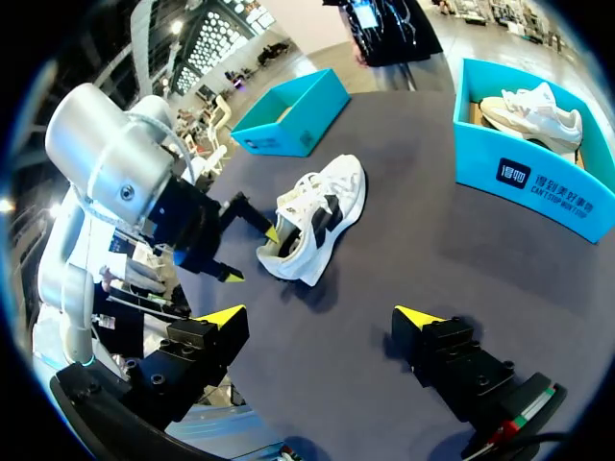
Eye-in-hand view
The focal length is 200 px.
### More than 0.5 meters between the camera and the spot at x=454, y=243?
no

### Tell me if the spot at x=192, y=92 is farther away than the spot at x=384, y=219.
yes

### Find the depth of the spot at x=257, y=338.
0.404 meters

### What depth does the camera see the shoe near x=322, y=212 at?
0.348 meters

